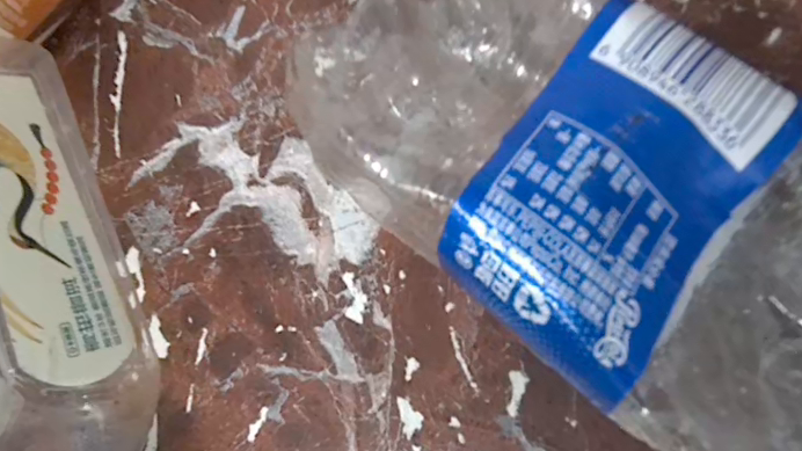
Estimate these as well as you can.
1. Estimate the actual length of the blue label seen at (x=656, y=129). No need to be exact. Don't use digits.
six centimetres
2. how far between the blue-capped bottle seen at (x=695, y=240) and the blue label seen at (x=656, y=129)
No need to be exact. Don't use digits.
two centimetres
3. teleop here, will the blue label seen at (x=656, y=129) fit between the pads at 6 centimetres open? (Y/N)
Y
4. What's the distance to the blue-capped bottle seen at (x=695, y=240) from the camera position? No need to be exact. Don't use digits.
fourteen centimetres
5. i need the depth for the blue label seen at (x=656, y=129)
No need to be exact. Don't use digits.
thirteen centimetres
